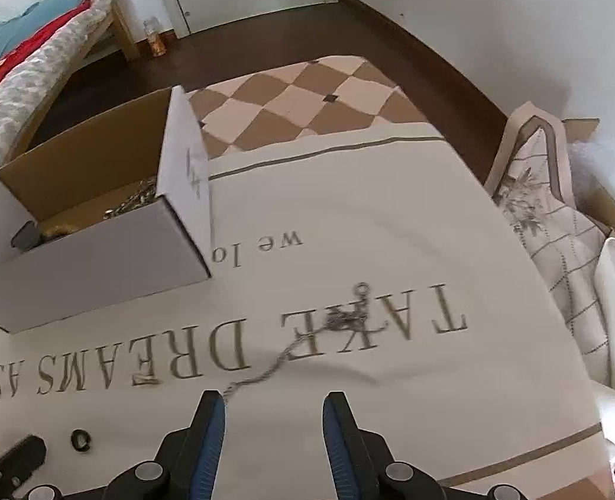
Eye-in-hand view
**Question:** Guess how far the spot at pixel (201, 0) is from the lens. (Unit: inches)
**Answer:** Around 64 in.

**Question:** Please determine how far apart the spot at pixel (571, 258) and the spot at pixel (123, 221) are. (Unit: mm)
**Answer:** 581 mm or so.

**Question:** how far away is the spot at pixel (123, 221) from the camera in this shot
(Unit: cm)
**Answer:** 16 cm from the camera.

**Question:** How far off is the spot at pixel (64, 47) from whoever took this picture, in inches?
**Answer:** Approximately 33 in.

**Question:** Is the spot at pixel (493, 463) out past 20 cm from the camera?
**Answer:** No.

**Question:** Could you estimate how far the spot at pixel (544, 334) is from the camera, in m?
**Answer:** That's 0.17 m.

